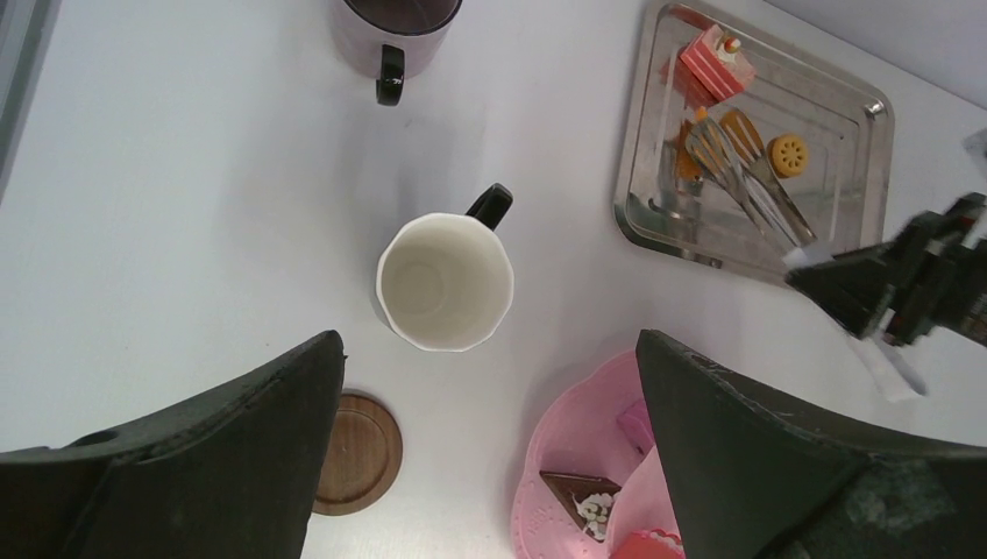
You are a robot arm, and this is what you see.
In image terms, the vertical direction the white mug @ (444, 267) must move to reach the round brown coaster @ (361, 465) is down.
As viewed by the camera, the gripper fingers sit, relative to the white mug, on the right.
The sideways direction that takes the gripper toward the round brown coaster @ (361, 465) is left.
